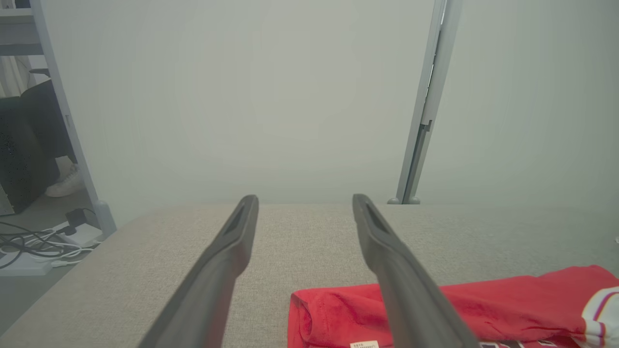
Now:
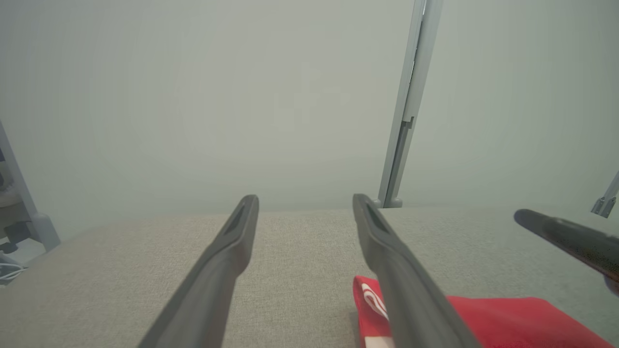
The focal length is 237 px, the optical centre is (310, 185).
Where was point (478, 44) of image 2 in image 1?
[496, 50]
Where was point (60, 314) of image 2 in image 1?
[140, 270]
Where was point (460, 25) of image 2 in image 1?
[478, 32]
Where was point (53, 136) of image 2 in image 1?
[115, 135]
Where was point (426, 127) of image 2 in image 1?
[444, 129]
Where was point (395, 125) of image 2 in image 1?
[413, 128]
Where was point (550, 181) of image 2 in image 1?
[574, 184]
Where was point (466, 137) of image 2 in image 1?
[485, 139]
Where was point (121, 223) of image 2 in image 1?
[175, 208]
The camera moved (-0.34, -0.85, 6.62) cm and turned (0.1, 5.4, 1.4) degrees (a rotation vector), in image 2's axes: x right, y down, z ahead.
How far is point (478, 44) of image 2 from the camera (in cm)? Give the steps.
Same point in image 1: (496, 50)
Lens distortion: too large to triangulate
Depth by eye ≈ 61.8 cm
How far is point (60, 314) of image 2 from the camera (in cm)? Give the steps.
Same point in image 1: (140, 270)
Lens distortion: too large to triangulate
Depth by eye ≈ 22.1 cm
